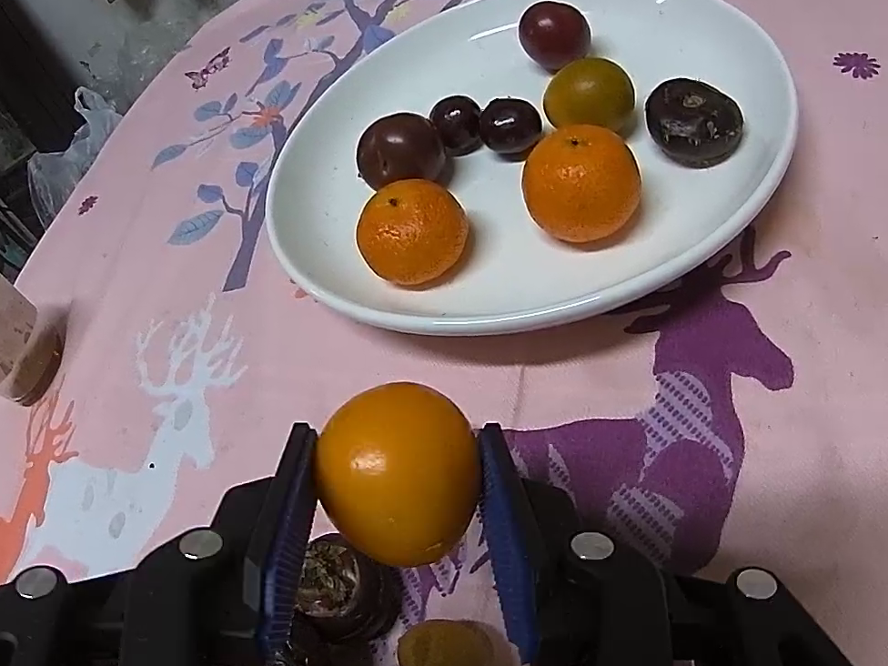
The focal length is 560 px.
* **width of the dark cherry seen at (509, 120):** 0.029 metres
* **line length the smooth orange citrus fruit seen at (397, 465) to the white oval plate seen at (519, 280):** 0.124 metres
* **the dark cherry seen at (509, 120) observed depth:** 0.241 metres
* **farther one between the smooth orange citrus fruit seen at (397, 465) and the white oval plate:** the white oval plate
